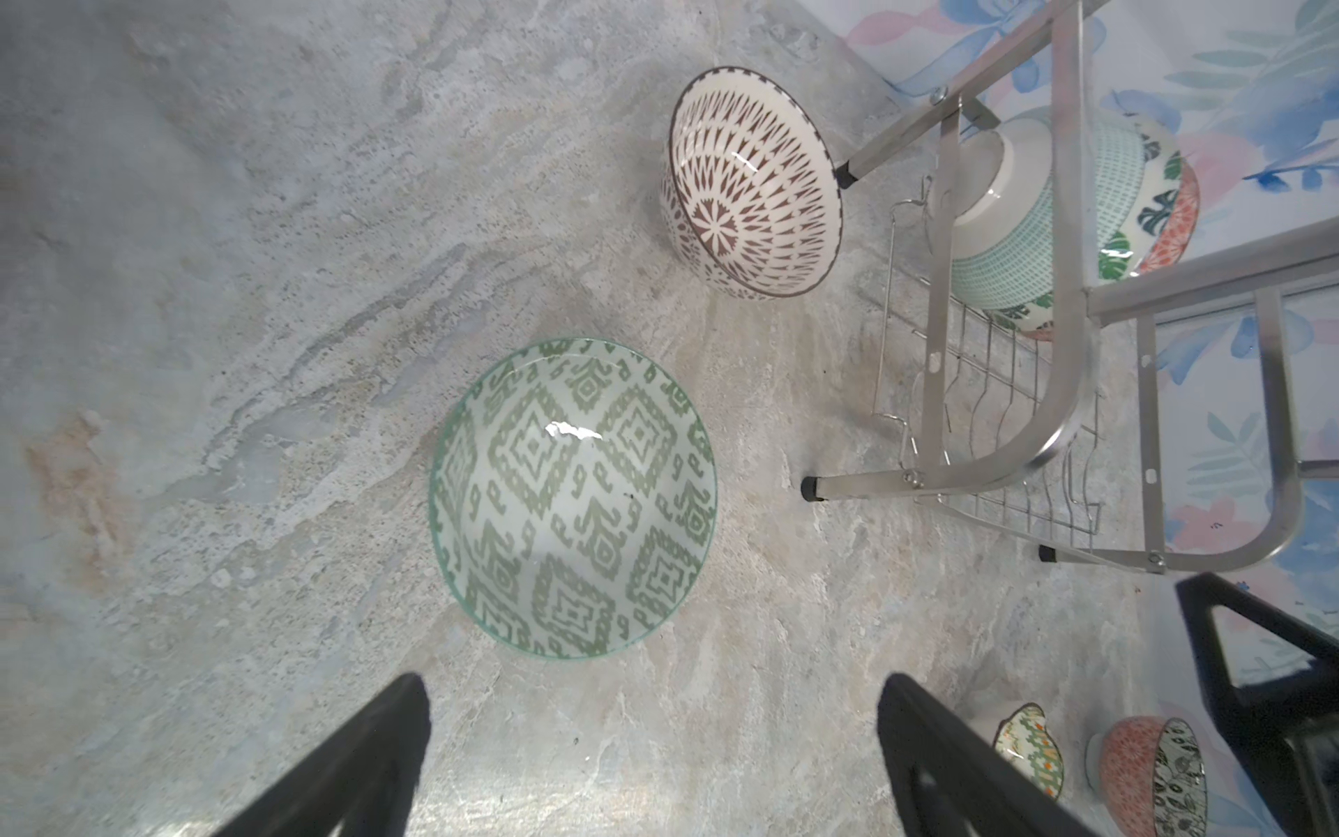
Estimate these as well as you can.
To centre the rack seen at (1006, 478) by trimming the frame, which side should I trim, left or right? left
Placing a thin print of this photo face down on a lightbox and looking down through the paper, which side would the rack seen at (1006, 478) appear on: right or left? left
